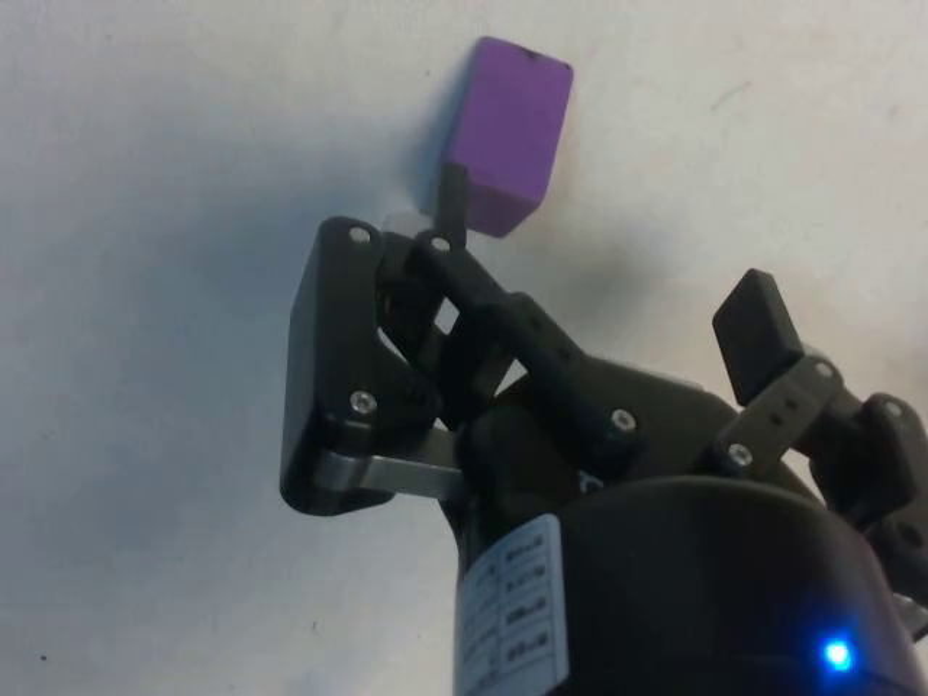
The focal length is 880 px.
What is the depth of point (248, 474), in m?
0.354
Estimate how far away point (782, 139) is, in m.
0.272
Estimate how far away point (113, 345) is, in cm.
31.6
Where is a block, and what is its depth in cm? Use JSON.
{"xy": [511, 116], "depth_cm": 25.0}
